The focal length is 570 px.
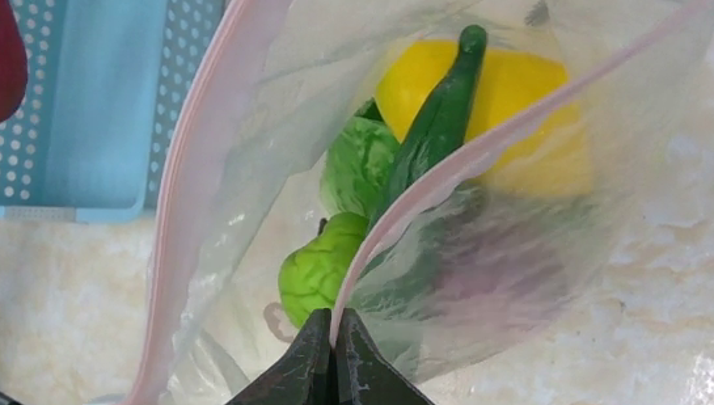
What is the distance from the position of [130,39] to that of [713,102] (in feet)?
1.602

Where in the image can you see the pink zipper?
(174,157)

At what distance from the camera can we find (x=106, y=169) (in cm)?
53.1

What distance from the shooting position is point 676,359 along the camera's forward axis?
344mm

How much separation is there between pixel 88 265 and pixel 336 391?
1.614 ft

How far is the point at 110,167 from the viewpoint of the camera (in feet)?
1.737

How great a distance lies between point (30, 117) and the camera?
1.786 feet

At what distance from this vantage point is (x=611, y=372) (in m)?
0.356

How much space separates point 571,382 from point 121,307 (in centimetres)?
38.0

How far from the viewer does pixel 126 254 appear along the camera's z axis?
1.670ft

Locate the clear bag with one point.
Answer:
(607,197)

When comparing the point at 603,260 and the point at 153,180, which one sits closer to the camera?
the point at 603,260

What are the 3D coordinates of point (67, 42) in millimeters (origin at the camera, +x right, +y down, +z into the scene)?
(-293, -161, 578)

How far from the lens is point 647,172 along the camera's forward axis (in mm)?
364

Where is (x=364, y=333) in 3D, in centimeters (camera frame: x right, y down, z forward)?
(0.2, 2.9, 12.4)

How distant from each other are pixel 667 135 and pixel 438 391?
22.6 cm

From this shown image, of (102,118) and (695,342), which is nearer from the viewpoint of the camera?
(695,342)

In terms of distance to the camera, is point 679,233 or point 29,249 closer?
point 679,233

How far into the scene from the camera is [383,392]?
9.0cm
